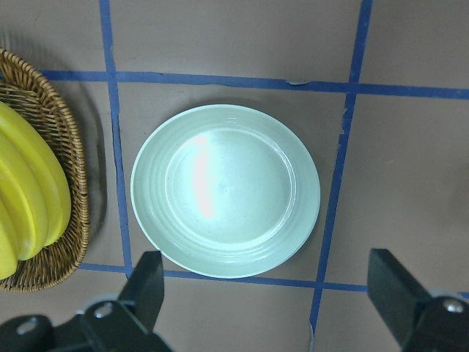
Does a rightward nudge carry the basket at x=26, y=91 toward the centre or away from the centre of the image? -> toward the centre
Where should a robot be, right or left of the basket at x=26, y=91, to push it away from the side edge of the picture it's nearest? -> left
